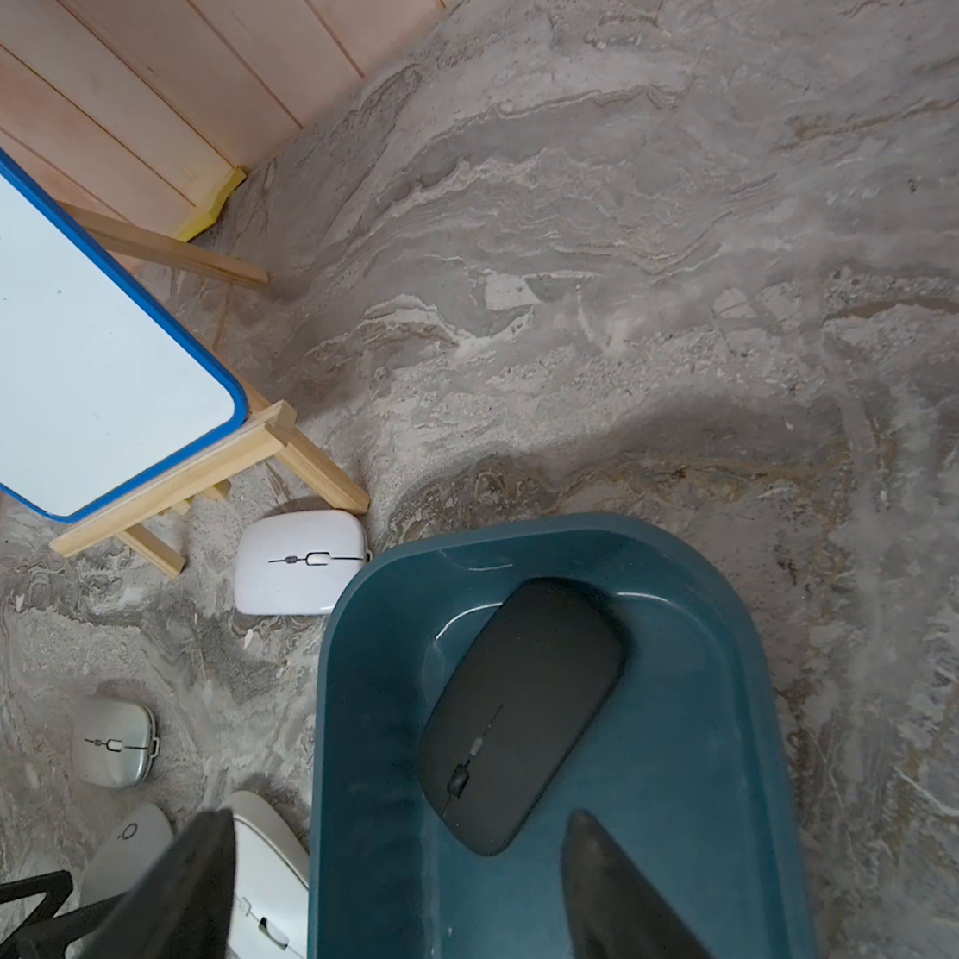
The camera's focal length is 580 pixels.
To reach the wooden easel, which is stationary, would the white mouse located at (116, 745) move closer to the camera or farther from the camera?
closer
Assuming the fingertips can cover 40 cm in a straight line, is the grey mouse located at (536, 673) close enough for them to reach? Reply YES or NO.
YES.
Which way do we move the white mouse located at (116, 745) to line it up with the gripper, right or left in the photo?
right
